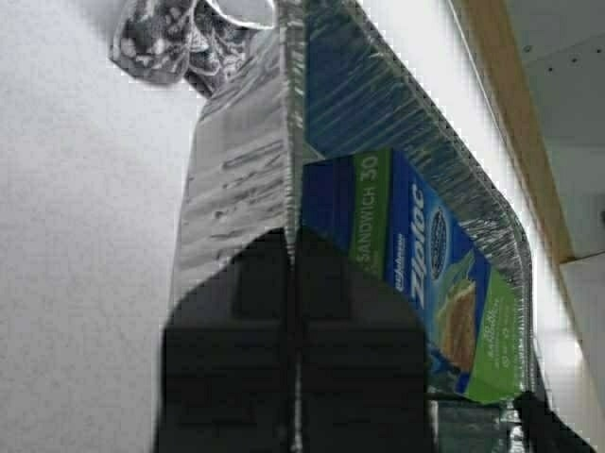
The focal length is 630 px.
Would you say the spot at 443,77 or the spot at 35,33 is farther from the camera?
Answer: spot at 443,77
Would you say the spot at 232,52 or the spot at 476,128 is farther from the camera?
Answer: spot at 476,128
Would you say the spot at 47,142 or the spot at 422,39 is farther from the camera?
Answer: spot at 422,39
